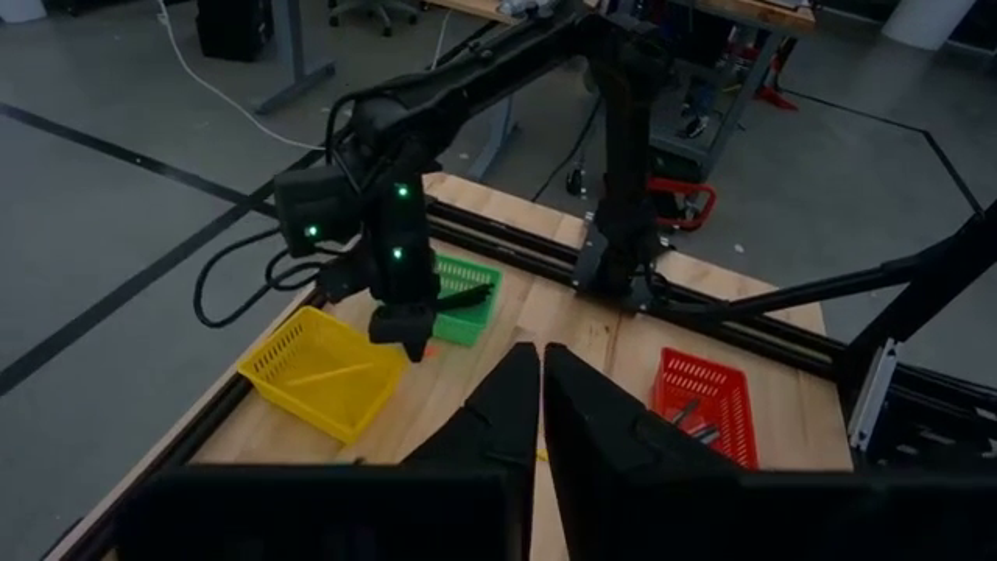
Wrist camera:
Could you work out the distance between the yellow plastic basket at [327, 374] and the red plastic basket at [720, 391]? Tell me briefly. Roughly 50.4 cm in a straight line.
